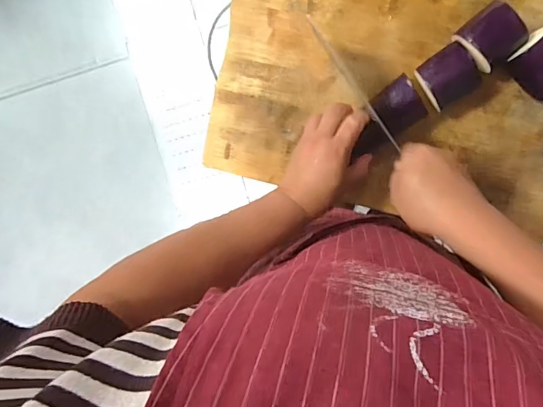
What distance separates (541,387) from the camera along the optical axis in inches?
7.10

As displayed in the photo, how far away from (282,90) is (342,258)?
0.32 meters

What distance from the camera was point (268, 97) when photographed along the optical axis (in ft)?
1.75

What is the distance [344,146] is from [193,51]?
107.8 cm

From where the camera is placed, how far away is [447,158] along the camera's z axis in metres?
0.38

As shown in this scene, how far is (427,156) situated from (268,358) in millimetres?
263

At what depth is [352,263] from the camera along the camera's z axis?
0.26m

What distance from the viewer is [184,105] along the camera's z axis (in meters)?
1.40

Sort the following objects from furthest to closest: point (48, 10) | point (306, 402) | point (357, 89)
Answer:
point (48, 10) > point (357, 89) > point (306, 402)

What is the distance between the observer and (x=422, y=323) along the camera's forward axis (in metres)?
0.20

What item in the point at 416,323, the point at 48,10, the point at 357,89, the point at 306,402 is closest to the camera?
the point at 306,402

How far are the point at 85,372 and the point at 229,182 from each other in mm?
1332

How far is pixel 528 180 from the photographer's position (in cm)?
50.5

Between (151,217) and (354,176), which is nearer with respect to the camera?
(354,176)

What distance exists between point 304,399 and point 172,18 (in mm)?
1419

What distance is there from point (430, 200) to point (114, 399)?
286 mm

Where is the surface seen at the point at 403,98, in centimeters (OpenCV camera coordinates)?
(14.9, -11.8, 45.5)

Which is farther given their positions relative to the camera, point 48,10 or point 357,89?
point 48,10

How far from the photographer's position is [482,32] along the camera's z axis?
16.71 inches

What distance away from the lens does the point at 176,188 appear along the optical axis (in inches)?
58.13

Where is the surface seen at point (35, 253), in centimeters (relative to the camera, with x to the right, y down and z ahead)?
(-86.5, 17.6, 163.4)

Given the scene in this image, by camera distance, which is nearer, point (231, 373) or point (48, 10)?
point (231, 373)

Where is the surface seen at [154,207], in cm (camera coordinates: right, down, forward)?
(-40.3, 1.0, 150.1)
